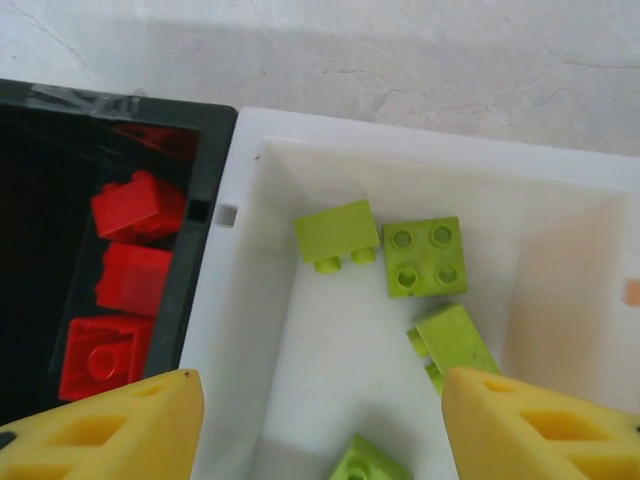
In this photo, the way the red square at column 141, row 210 must go, left or right, to reach the green brick at column 423, row 250 is right.
The horizontal direction the white bin at column 303, row 355 must move in the image to reach the red square is left.
Along the image's vertical axis, the red square is displaced from the white bin at column 303, row 355 in this direction: up.
In image terms, the vertical direction the green brick at column 423, row 250 must move to reach the white bin at column 303, row 355 is down.
